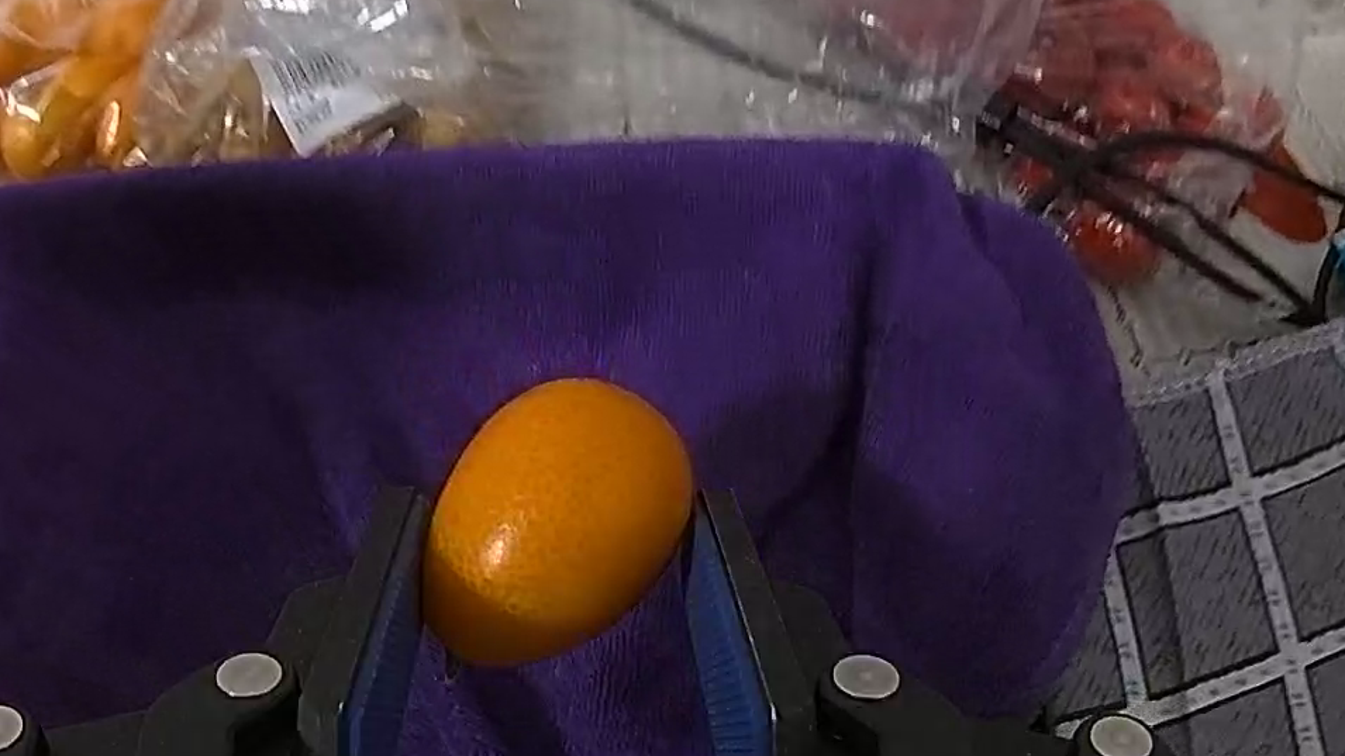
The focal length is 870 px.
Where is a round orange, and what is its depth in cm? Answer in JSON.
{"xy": [559, 513], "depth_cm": 10.0}
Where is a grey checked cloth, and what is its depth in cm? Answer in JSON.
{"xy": [1241, 627], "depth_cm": 12.4}
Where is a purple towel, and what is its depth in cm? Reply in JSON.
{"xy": [137, 404], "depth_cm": 18.9}
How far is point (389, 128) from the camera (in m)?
0.210
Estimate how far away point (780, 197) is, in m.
0.168
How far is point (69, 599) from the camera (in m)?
0.161
